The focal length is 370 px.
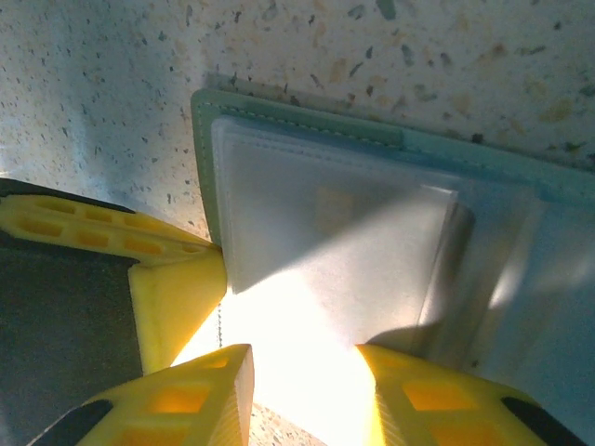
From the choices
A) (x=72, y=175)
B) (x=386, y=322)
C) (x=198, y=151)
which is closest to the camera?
(x=386, y=322)

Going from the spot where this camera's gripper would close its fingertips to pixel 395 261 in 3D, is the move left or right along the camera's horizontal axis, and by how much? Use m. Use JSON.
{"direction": "right", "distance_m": 0.019}

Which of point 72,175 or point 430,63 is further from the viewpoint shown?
point 72,175

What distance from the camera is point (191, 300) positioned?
0.336ft

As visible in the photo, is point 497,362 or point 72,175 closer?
point 497,362

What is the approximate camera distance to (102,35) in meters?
0.118

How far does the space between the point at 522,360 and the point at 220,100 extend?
3.66 inches

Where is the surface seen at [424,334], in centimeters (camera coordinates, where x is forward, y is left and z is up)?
(7.9, -2.7, -2.4)

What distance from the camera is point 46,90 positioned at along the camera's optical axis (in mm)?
159

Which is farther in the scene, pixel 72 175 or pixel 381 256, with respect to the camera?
pixel 72 175

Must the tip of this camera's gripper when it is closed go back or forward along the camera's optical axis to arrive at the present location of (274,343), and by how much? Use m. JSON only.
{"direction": "forward", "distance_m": 0.020}

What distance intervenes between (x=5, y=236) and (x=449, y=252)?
9.1 cm

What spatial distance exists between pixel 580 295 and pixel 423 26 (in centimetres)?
5.4

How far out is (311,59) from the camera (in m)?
0.078

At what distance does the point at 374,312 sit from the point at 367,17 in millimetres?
61

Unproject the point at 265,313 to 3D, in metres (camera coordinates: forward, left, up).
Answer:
(0.109, 0.010, -0.026)

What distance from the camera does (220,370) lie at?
0.075 meters

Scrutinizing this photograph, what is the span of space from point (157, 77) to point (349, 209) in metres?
0.076

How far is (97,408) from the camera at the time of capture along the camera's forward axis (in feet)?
0.201

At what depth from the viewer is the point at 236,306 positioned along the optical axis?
0.388ft

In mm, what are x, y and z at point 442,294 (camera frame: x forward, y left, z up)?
(73, -29, -13)

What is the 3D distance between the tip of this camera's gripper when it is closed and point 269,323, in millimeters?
21

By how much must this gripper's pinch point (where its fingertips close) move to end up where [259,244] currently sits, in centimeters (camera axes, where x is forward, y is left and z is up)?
(0.5, 1.2, 3.0)

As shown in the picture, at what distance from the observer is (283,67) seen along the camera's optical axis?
0.083 metres

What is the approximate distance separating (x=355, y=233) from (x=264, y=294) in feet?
0.131

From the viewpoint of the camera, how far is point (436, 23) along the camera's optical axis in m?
0.062

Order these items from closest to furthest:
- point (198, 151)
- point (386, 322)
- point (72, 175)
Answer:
1. point (386, 322)
2. point (198, 151)
3. point (72, 175)
